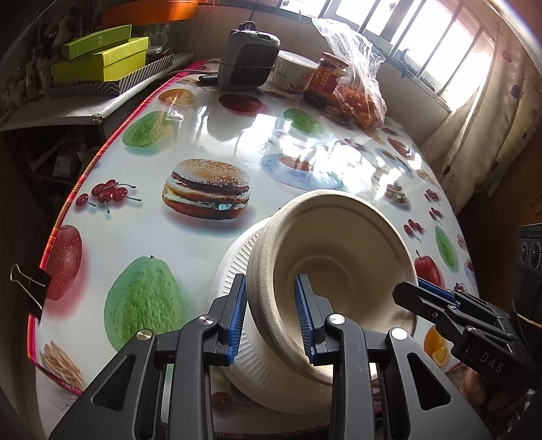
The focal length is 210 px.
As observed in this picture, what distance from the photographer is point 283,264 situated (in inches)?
5.93

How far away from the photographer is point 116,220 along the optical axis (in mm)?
165

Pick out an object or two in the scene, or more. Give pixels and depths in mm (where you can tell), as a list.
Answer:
- plates (244,338)
- table (190,135): 250 mm
- bowls (325,271): 173 mm

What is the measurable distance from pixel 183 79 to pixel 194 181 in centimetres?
31.2

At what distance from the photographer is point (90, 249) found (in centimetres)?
14.2

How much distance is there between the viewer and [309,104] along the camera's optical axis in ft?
1.371

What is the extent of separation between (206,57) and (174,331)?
772 millimetres

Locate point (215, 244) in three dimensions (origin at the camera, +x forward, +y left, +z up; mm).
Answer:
(187, 49, -16)

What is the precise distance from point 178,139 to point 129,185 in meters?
0.093

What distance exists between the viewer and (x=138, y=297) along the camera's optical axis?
14.1 centimetres

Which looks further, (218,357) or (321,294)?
(321,294)

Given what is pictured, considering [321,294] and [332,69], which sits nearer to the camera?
[321,294]

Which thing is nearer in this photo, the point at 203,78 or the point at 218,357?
the point at 218,357

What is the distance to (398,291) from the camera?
13.1 cm

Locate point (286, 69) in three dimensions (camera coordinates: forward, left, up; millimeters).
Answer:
(382, -40, 367)

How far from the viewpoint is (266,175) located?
24.9cm

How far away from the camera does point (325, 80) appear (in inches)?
14.40
